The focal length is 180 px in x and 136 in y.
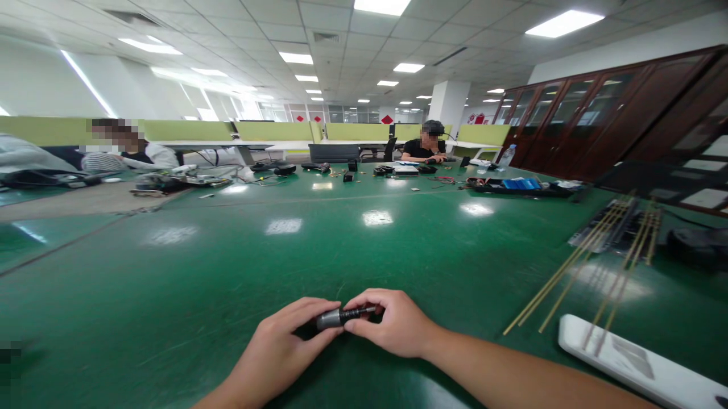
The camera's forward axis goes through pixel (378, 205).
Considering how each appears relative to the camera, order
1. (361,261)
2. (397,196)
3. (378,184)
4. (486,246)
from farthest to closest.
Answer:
(378,184) → (397,196) → (486,246) → (361,261)

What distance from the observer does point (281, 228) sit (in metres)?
0.533

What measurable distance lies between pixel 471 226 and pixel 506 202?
1.037ft

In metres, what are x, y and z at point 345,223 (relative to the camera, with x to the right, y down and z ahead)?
(-0.105, 0.077, 0.570)

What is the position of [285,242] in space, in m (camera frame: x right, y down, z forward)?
(-0.248, 0.134, 0.475)

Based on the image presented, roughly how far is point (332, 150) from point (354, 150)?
22.1 cm

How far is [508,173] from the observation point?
1.297 metres

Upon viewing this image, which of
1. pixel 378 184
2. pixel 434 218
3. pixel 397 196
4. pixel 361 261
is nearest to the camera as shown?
pixel 361 261

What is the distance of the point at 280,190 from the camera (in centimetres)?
85.6

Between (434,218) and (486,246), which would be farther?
(434,218)

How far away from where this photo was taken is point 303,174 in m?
1.136

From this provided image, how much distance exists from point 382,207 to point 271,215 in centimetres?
39.7

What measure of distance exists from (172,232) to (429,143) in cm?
181.1

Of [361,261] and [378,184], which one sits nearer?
[361,261]

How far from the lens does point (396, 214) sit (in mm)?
636

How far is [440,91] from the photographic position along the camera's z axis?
5138mm

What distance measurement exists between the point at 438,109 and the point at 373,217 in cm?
652.0

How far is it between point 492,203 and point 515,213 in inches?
4.06

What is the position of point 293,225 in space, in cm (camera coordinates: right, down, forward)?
(-26.3, 8.5, 55.0)

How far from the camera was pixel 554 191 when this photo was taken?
85.4 cm

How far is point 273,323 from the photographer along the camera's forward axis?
0.212 metres

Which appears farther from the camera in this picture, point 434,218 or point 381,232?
point 434,218

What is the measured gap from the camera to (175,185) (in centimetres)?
84.9
